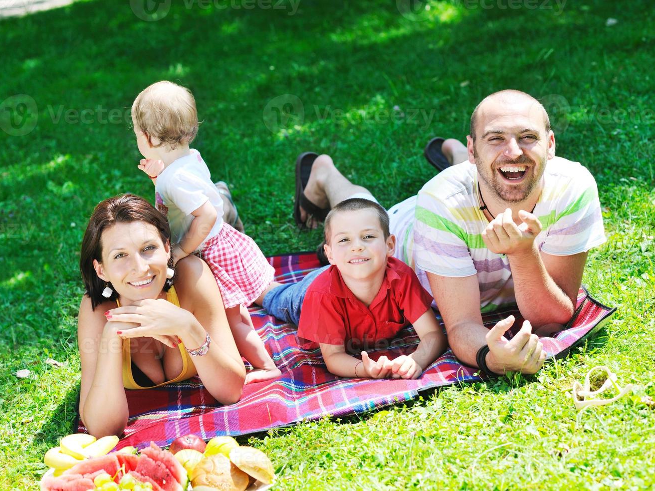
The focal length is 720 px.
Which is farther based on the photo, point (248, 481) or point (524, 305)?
point (524, 305)

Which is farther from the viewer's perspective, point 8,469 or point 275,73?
point 275,73

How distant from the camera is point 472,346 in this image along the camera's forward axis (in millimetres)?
3500

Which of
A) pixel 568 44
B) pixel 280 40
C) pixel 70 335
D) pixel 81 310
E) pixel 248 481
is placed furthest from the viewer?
pixel 280 40

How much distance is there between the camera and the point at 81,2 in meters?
11.7

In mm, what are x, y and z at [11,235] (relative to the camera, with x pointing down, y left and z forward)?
(-84, 2714, 6126)

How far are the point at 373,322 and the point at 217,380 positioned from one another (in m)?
0.91

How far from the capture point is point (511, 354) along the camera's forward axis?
3271mm

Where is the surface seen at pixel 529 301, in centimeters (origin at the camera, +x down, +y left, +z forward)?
(28, -101, 359)

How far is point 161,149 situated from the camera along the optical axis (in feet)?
12.6

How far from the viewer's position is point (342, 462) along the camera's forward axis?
3.08m

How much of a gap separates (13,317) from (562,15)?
22.7 feet

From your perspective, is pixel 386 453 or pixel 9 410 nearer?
pixel 386 453

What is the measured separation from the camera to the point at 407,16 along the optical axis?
30.5 feet

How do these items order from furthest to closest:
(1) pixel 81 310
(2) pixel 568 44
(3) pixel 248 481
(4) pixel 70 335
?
(2) pixel 568 44
(4) pixel 70 335
(1) pixel 81 310
(3) pixel 248 481

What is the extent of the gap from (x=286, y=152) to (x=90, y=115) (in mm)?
2780

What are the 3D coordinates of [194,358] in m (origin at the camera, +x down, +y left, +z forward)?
(0.54, 0.64, 3.44)

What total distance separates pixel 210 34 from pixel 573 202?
24.2ft

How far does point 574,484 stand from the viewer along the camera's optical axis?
8.80 ft

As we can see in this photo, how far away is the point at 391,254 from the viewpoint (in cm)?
388

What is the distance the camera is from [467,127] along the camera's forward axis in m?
6.62

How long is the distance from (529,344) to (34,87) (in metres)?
7.87

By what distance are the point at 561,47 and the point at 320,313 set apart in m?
5.23
